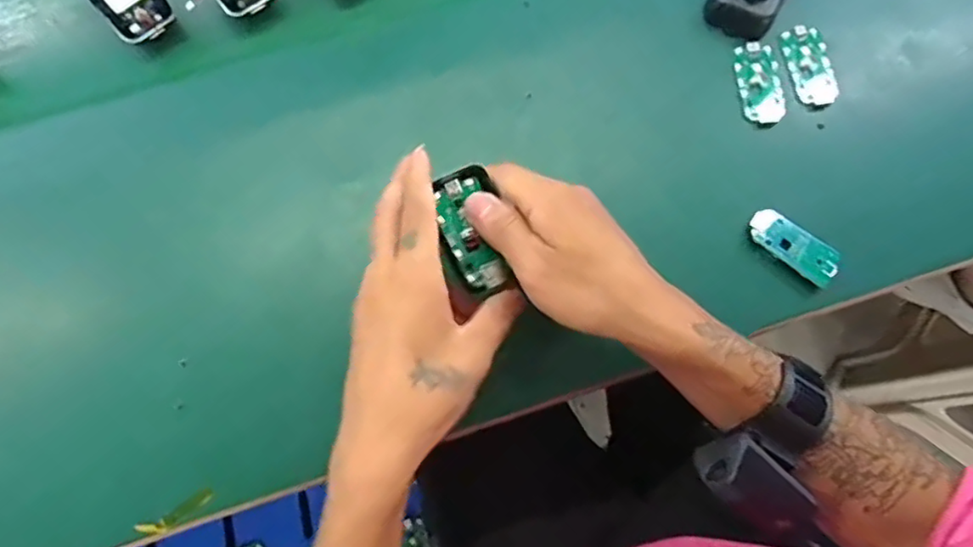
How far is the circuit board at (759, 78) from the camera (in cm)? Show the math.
Endpoints: (750, 41), (768, 125)
True size ~ 6.3 cm
Size in pixels = sqrt((768 - 750)**2 + (125 - 41)**2) = 86 px
Focal length ~ 620 px
Distance from the camera = focal length * true size / size in pixels = 620 * 6.3 / 86 = 45.4 cm
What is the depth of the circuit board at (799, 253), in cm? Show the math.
Endpoints: (751, 217), (836, 274)
True size ~ 7.0 cm
Size in pixels = sqrt((836 - 751)**2 + (274 - 217)**2) = 102 px
Distance from the camera = focal length * true size / size in pixels = 620 * 7.0 / 102 = 42.5 cm
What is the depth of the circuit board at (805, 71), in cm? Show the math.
Endpoints: (796, 25), (823, 107)
True size ~ 6.4 cm
Size in pixels = sqrt((823 - 796)**2 + (107 - 25)**2) = 86 px
Distance from the camera = focal length * true size / size in pixels = 620 * 6.4 / 86 = 46.1 cm
